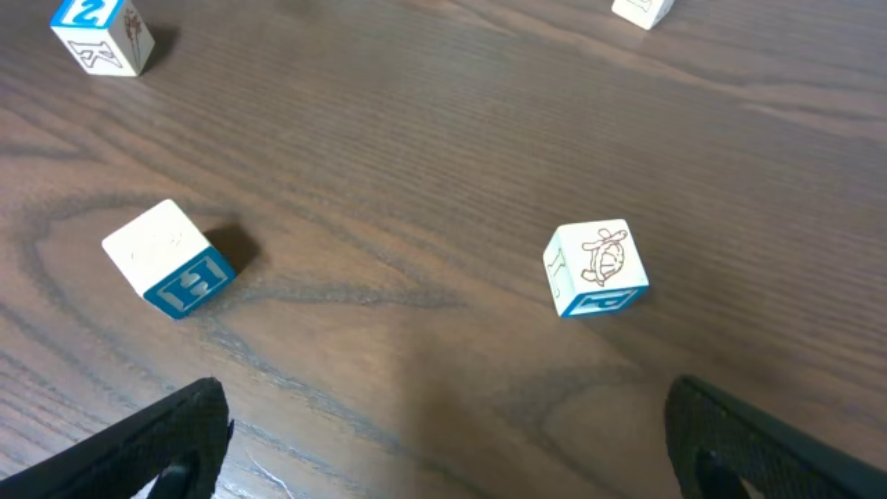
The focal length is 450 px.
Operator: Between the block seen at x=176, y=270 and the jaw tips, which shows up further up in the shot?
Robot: The block seen at x=176, y=270 is further up in the shot.
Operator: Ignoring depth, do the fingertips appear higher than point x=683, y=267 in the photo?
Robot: No.
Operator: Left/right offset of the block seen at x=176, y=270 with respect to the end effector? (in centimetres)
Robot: That's 9.9 cm to the left.
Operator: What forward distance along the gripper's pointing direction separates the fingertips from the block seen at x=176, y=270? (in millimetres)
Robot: 76 mm ahead.
